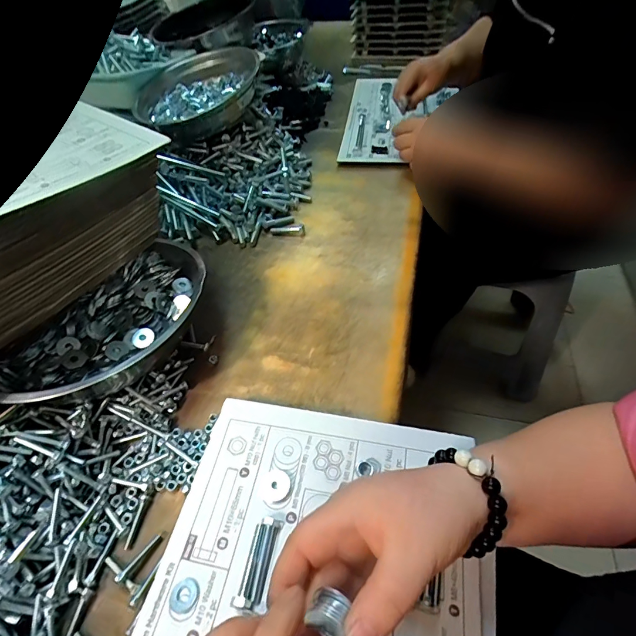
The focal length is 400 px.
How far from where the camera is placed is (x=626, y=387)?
1.360 metres

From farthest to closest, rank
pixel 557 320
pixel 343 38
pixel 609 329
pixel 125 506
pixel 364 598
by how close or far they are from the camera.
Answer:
pixel 609 329, pixel 343 38, pixel 557 320, pixel 125 506, pixel 364 598

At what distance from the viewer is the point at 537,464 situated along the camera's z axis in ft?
0.795

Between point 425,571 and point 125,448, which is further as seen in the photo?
point 125,448

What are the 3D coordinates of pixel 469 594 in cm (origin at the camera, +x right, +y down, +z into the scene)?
(10.8, 19.7, 28.5)

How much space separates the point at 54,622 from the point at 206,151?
64.1cm

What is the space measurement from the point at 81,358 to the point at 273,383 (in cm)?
21.0

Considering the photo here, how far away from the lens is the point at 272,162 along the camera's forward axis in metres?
0.669

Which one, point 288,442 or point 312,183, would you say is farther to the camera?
point 312,183

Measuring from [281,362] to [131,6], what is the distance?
156.6 cm

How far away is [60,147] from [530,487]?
0.496 meters

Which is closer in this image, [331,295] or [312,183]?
[331,295]

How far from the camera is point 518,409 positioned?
117.7 centimetres

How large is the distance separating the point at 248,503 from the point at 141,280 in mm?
299

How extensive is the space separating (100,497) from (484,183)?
0.658 metres

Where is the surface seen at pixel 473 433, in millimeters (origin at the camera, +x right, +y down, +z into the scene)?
(460, 342, 1186)

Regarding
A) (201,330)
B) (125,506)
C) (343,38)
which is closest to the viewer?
(125,506)

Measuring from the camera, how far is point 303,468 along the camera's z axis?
1.146ft

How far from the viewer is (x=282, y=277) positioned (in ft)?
1.797

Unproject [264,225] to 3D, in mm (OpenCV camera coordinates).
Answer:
(-82, -142, 613)

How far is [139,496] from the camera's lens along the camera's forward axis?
0.359m

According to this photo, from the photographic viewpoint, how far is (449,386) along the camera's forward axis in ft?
3.840

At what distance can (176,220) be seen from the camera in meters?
0.619
